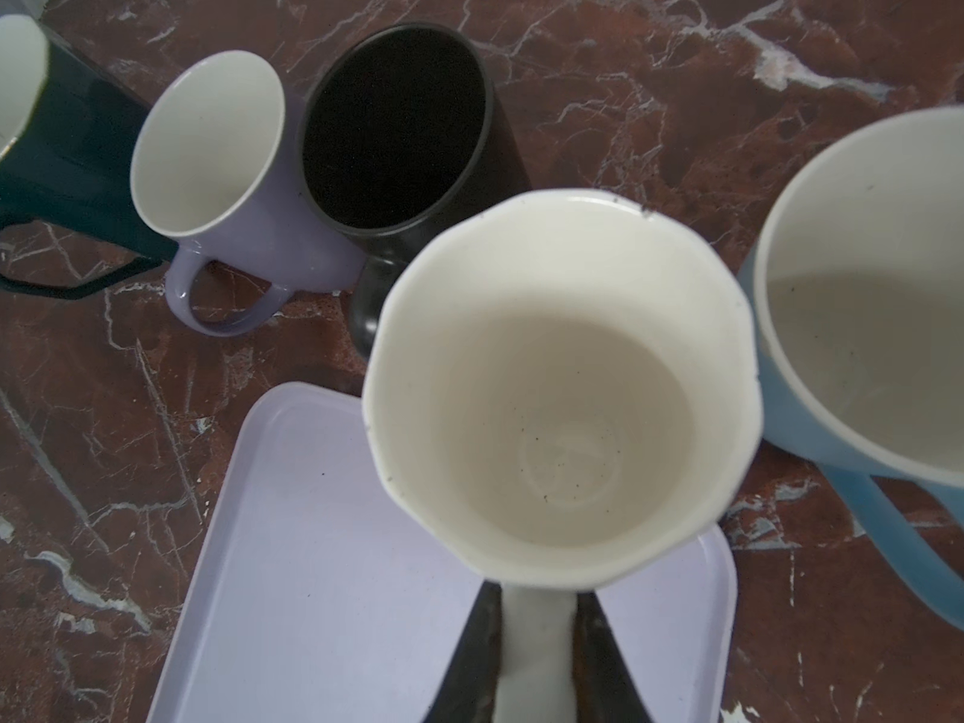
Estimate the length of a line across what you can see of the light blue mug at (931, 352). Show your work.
Real size ≈ 12.2 cm
Endpoints: (931, 109), (931, 608)
Size in the image = 608 − 109 = 499 px
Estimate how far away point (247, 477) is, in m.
0.24
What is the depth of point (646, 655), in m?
0.18
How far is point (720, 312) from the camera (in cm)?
8.9
